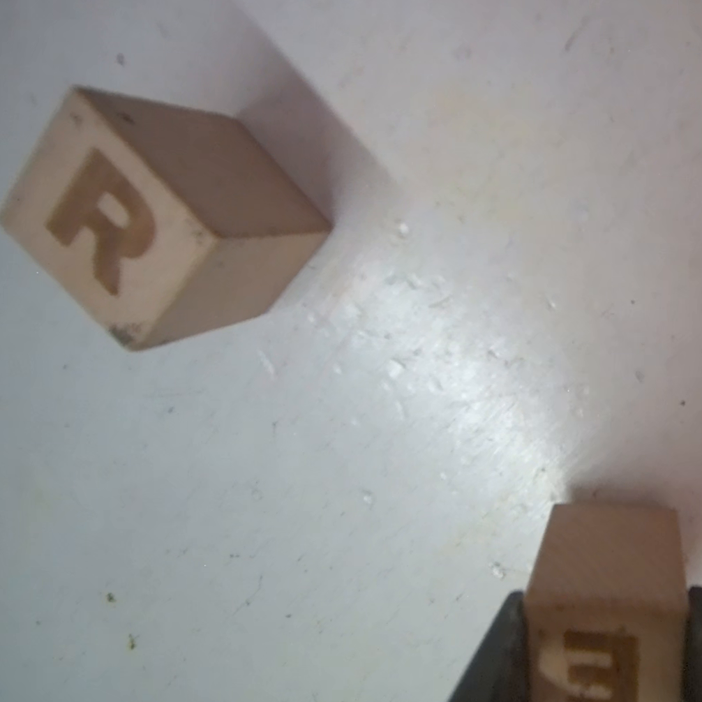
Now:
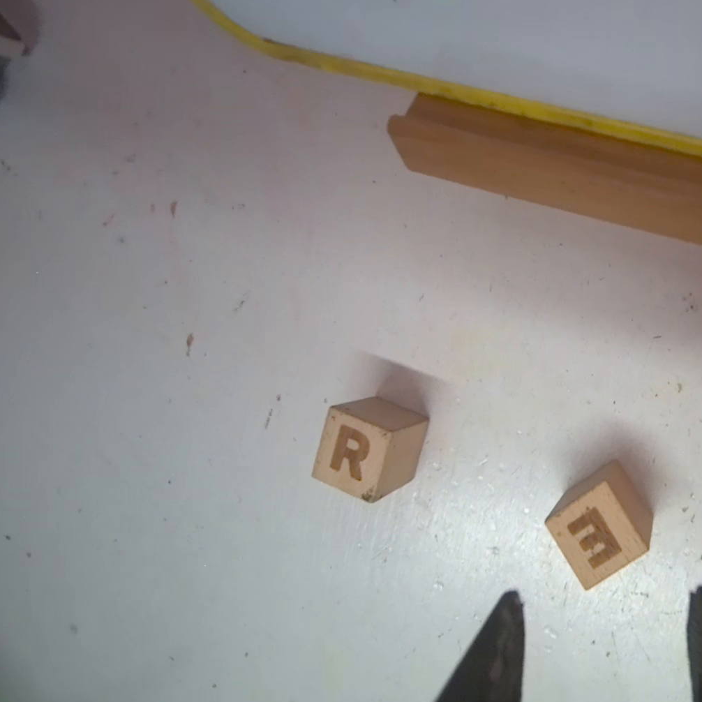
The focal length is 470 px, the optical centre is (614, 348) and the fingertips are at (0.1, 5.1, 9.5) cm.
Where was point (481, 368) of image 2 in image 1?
[475, 196]
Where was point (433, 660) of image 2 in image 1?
[212, 579]
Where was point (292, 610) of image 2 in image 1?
out of view
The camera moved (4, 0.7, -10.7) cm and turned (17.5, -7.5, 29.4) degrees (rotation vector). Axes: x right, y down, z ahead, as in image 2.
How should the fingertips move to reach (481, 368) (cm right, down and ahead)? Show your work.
Match in image 1: (475, 196)
Lens distortion: small
Corrected for the turn = (475, 196) rotated by (-17.5, 7.5, -29.4) degrees = (523, 408)
Parallax in x = 523 - 481 = 42 px
Pixels from centre = 523 - 614 = -91 px
Depth = (focal length · move right - pixels from centre · move ahead) / parallax = (470 · 4 - (-91) · (-10.7)) / 42 = (1880 - 973.7) / 42 = 906.3 / 42 = 21.6 cm
Right of the camera = (x - centre x) · depth / focal length = (481 - 614) · 21.6 / 470 = -6.1 cm
Down from the camera = (y - centre y) · depth / focal length = (368 - 348) · 21.6 / 470 = 0.9 cm
From the fingertips = (right, down, depth) - fingertips = (-6.1, 0.9, 21.6) - (0.1, 5.1, 9.5) = (-6.2, -4.2, 12.1) cm
Would the fingertips close on that exact spot? no
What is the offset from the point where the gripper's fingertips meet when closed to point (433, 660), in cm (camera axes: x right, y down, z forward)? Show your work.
Match in image 1: (212, 579)
Lens distortion: small
Corrected for the turn = (212, 579) rotated by (-17.5, 7.5, -29.4) degrees = (437, 965)
Parallax in y = 965 - 660 = 305 px
Pixels from centre = 965 - 348 = 617 px
Depth = (focal length · move down - pixels from centre · move ahead) / parallax = (470 · 0.7 - 617 · (-10.7)) / 305 = (329 - (-6601.9)) / 305 = 6930.9 / 305 = 22.7 cm
Right of the camera ≈ -8.7 cm
Down from the camera ≈ 14.1 cm
From the fingertips = (right, down, depth) - fingertips = (-8.7, 14.1, 22.7) - (0.1, 5.1, 9.5) = (-8.8, 9.0, 13.2) cm
Would the fingertips close on that exact spot? no
